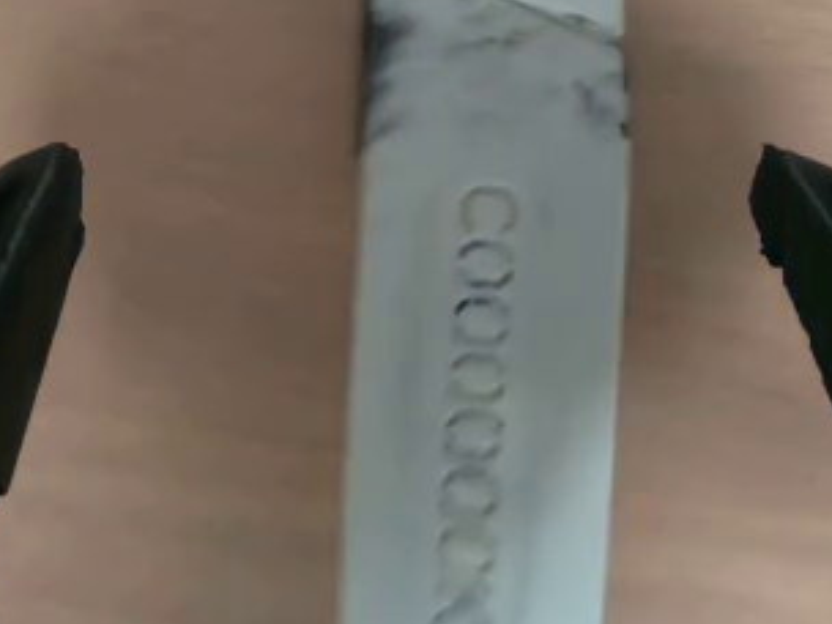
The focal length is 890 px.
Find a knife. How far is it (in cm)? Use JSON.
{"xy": [499, 78], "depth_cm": 15.0}
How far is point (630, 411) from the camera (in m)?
0.15
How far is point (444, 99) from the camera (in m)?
0.15
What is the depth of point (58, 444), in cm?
15.5
